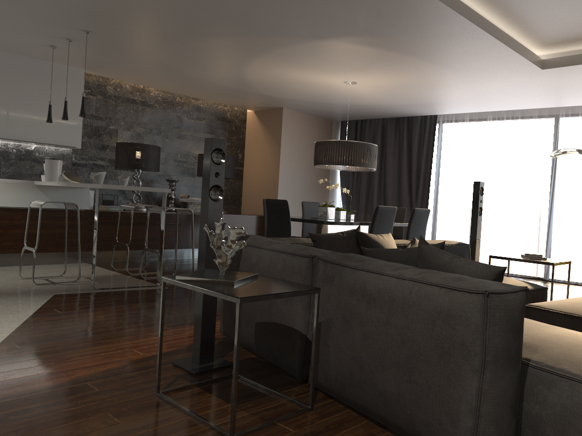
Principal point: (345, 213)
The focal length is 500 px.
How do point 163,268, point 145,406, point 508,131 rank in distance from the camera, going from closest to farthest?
1. point 145,406
2. point 163,268
3. point 508,131

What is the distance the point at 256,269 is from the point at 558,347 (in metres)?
1.69

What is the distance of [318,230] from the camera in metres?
6.03

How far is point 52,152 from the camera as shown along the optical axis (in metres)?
6.58

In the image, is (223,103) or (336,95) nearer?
(336,95)

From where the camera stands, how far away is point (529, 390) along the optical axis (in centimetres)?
190

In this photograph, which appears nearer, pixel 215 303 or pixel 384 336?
pixel 384 336

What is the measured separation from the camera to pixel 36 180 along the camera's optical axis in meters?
6.47

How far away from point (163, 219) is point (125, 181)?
64 centimetres

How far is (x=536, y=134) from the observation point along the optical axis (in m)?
7.59

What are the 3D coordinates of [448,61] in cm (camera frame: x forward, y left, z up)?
(518, -107, 157)

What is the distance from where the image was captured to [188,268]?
650cm

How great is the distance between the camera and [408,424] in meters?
1.97

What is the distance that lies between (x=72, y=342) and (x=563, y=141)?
22.3 feet

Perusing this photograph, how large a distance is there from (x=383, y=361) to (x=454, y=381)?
1.11ft

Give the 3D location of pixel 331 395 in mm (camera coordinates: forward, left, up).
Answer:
(2471, 75, -905)

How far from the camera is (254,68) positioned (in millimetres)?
5959

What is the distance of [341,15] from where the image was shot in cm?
409

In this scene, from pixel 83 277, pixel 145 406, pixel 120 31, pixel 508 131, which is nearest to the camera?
pixel 145 406

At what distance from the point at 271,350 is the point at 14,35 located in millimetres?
4694

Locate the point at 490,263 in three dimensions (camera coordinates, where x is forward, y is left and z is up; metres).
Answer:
(4.68, -1.35, -0.47)

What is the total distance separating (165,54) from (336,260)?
4.21 meters
